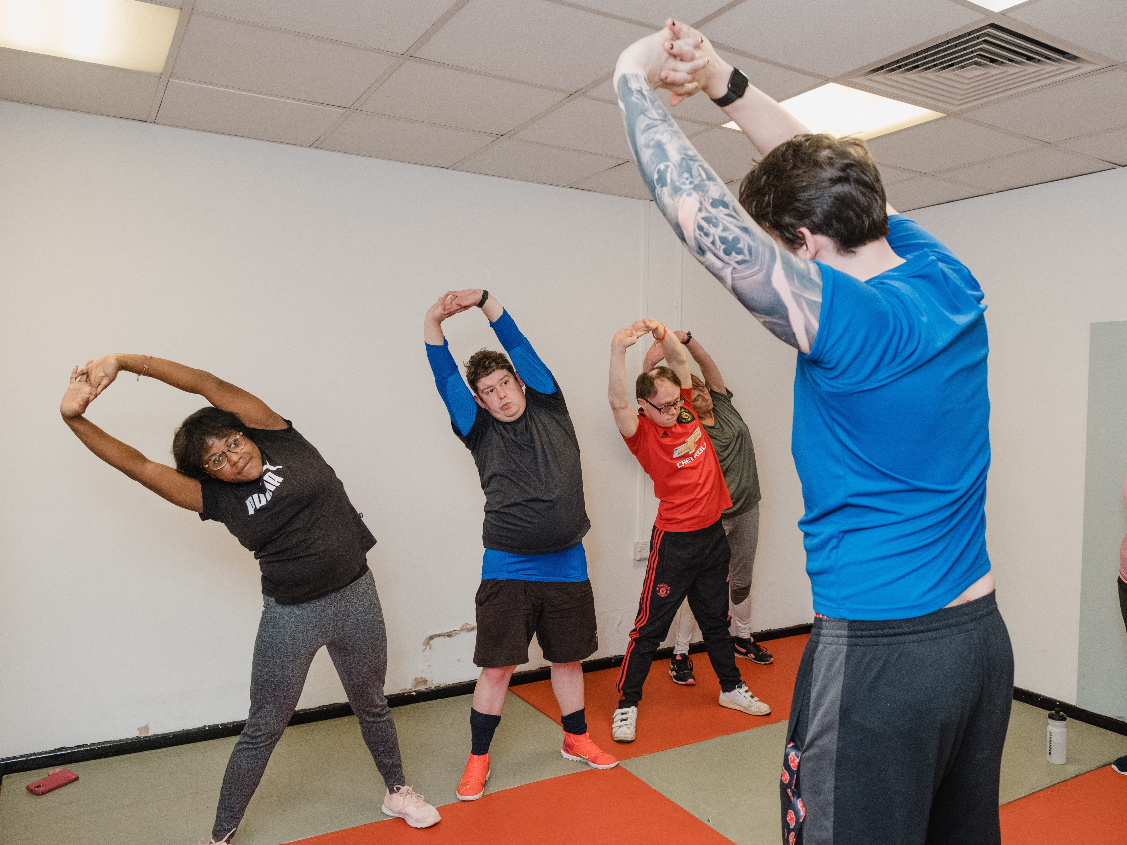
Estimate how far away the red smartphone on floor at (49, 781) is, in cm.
301.8
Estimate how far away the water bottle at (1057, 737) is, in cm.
340.4
